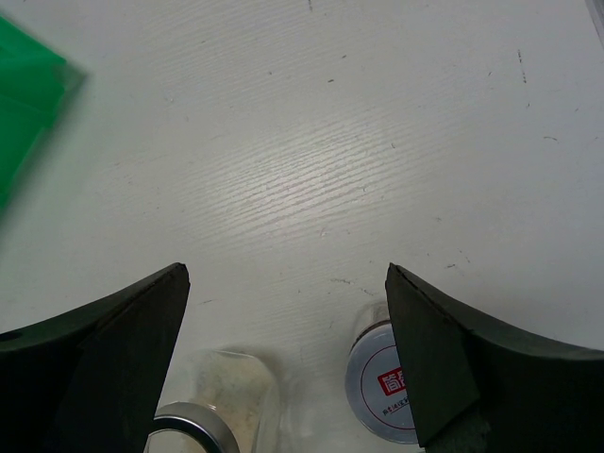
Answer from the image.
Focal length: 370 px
To be level with the green tray at pixel <32, 89>, the gripper must still advance 0.208 m.
Compared with the fingertips, the green tray at pixel <32, 89> sits off to the side by 0.225 m to the left.
